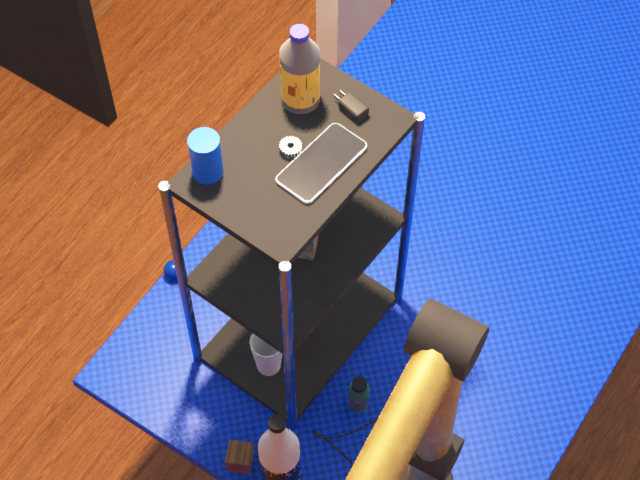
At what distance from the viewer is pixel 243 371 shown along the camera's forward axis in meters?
2.415

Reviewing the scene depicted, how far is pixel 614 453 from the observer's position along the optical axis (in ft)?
9.890

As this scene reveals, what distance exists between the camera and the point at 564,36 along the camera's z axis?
2.910 m

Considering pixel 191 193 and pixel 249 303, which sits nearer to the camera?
pixel 191 193

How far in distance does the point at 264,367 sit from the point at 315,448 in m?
0.190

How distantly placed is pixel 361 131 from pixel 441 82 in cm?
91.7

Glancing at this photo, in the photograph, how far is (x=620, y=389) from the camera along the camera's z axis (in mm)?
3108

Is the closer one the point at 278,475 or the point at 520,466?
the point at 278,475

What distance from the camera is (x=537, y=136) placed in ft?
9.023

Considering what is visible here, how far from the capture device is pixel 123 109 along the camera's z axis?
3.589 m

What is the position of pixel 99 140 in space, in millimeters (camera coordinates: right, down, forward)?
(-657, -297, 3528)

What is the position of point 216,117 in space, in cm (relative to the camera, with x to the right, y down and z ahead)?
(-31.3, -37.0, 357.4)

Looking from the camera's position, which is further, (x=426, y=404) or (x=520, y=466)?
(x=520, y=466)

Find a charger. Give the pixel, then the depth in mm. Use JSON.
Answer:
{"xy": [352, 107], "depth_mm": 1964}

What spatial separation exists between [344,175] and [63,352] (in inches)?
58.81

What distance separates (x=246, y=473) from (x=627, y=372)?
4.145 feet

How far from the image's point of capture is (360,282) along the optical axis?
2.525 m

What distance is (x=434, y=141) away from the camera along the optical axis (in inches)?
107.95

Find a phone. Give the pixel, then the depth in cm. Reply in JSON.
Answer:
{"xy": [321, 163], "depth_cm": 192.1}
